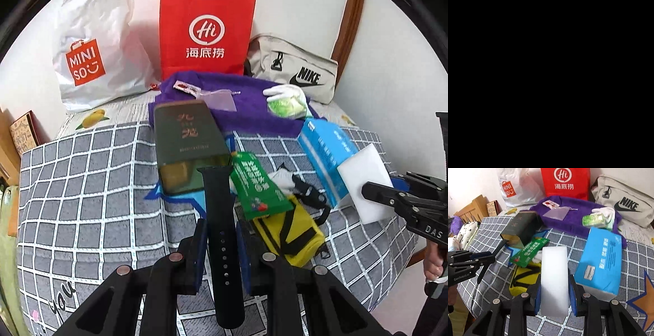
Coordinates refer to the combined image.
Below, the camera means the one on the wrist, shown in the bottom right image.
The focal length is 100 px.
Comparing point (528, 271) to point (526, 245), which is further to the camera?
point (526, 245)

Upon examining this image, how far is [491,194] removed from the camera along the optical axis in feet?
2.146

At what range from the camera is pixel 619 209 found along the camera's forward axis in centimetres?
30.0

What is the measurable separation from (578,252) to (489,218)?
49.3cm

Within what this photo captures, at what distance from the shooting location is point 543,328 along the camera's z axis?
14.7 cm

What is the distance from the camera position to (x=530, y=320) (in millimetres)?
161

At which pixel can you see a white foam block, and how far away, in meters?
[554,277], 0.092 meters

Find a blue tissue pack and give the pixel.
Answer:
[600,262]

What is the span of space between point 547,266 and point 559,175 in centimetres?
44.3

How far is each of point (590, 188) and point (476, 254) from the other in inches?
21.05

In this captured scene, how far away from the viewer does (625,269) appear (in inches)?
7.46

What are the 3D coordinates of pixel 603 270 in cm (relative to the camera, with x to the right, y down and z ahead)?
(9.1, 3.3, 14.5)

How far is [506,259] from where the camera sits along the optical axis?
0.267 m

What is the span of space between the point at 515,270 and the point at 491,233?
26.9cm

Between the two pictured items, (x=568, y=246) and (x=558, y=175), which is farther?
(x=558, y=175)

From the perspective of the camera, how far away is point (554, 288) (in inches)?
3.46

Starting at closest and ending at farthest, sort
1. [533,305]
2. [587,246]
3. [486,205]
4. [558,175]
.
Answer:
1. [533,305]
2. [587,246]
3. [558,175]
4. [486,205]

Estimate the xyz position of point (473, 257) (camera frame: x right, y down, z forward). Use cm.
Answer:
(-17.6, 1.2, 16.3)

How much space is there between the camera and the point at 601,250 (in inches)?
6.72
